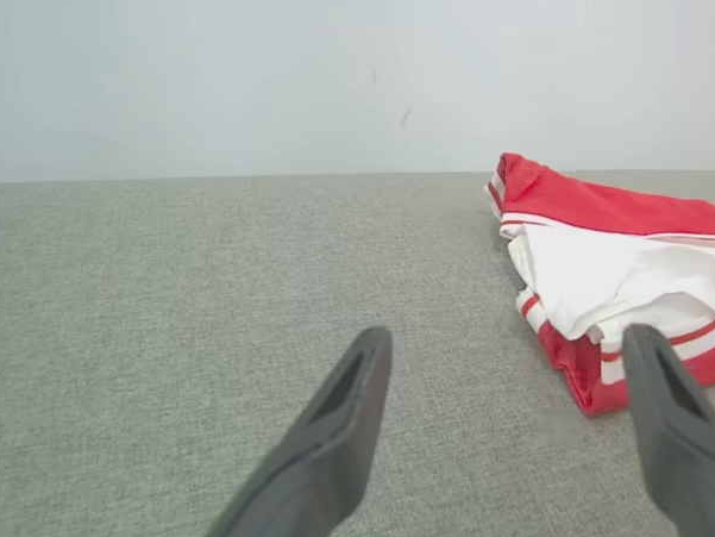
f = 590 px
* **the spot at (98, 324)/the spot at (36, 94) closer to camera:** The spot at (98, 324)
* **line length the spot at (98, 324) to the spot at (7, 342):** 32 mm
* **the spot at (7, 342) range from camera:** 260 mm
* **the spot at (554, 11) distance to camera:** 572 mm
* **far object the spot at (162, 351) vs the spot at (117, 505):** The spot at (162, 351)
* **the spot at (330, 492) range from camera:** 81 mm
